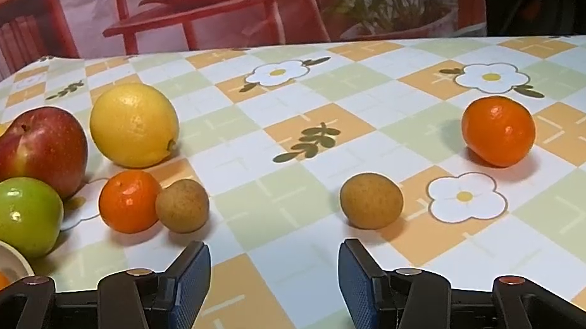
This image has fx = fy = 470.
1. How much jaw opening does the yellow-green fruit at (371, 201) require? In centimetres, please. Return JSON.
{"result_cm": 3}
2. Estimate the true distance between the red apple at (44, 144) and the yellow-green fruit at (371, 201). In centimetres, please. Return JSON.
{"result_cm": 19}
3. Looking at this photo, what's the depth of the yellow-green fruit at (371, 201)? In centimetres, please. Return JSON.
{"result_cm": 20}
